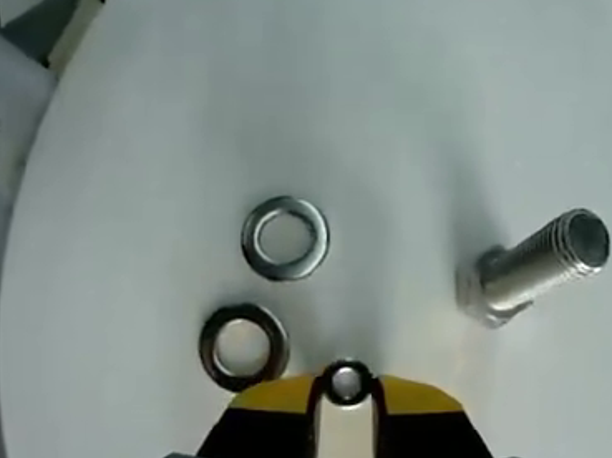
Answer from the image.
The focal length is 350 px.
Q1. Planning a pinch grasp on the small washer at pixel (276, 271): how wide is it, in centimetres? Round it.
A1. Just about 3 centimetres.

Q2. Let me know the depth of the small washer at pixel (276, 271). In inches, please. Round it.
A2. Depth: 5 inches.

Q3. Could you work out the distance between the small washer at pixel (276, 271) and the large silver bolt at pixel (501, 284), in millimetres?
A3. Looks like 84 millimetres.

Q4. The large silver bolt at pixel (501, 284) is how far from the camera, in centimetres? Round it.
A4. The camera is 11 centimetres from the large silver bolt at pixel (501, 284).

